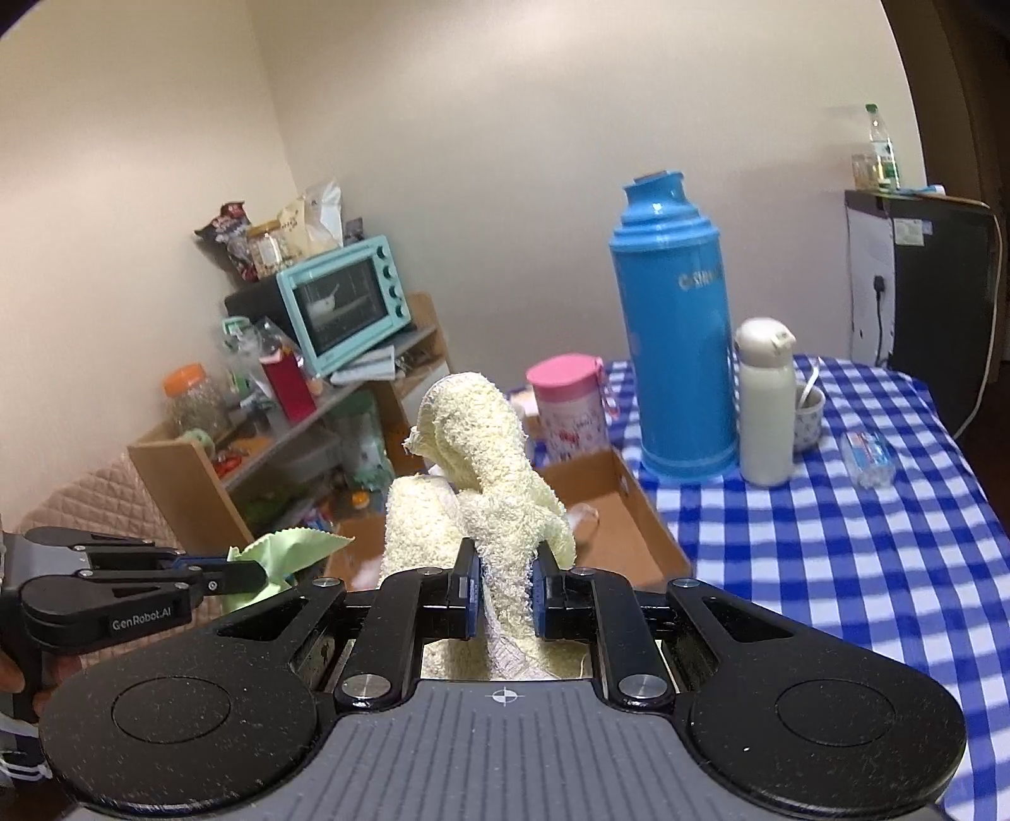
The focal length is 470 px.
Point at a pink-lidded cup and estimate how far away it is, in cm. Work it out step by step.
Location: (569, 404)
Endpoints: (539, 414), (602, 397)
Size in the image = sqrt((602 - 539)**2 + (414 - 397)**2) = 65 px
True size ~ 8.2 cm
Distance = focal length * true size / size in the image = 470 * 8.2 / 65 = 59.3 cm
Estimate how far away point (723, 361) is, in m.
0.48
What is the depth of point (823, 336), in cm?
102.4
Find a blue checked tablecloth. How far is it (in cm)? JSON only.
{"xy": [853, 568], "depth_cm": 34.7}
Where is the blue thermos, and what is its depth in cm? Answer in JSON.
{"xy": [679, 328], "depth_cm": 46.3}
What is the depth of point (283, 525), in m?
1.07
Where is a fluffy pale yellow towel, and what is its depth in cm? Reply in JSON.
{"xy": [480, 467], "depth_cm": 14.8}
